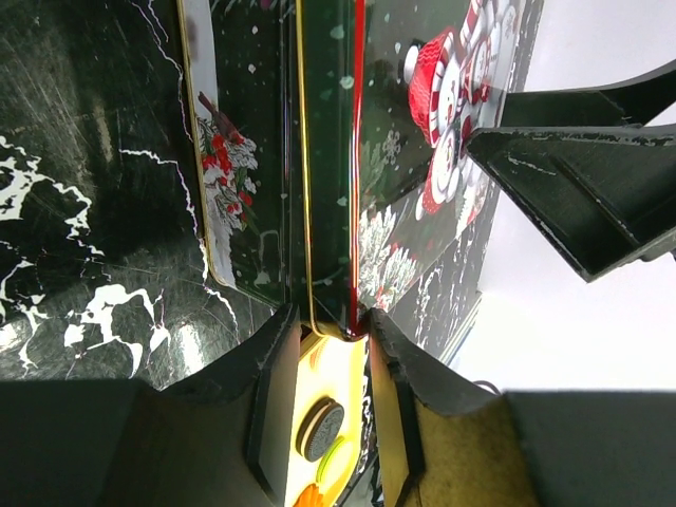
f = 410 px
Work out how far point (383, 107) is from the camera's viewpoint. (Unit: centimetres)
11.7 cm.
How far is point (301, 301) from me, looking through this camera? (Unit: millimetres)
138 mm.
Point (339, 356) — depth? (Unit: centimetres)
29.7 cm.
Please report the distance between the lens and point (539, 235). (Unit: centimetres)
66.0 cm.
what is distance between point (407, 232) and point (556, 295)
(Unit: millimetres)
652 mm.
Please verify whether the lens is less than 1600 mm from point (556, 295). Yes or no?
Yes.
